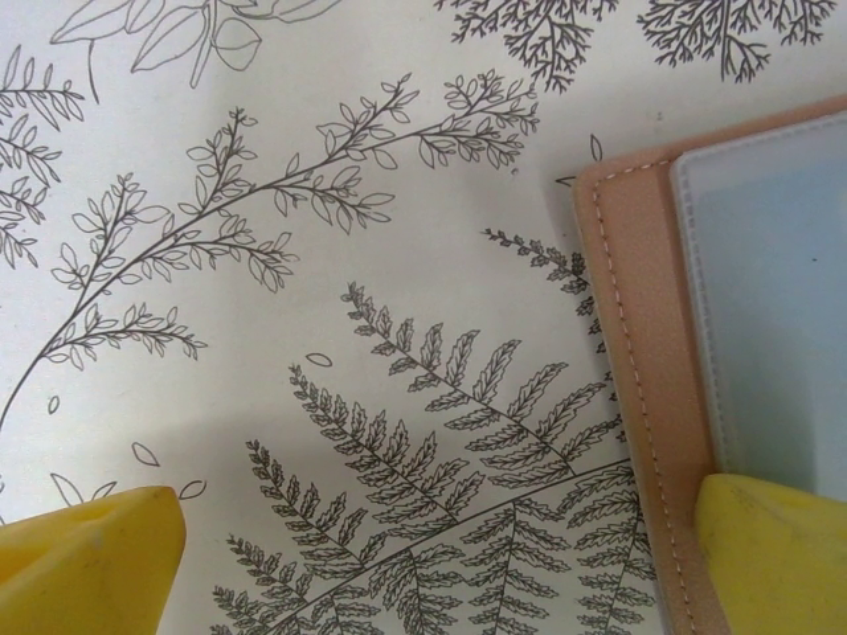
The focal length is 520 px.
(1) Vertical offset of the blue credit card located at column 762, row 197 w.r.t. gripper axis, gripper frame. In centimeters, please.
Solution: Up by 5.2 cm
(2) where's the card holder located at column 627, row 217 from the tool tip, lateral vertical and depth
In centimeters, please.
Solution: Right by 3.4 cm / up by 4.8 cm / forward by 2.1 cm
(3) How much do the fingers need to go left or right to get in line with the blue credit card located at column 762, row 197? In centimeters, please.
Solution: Right by 5.7 cm
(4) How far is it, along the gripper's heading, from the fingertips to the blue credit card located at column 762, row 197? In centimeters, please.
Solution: 2.1 cm
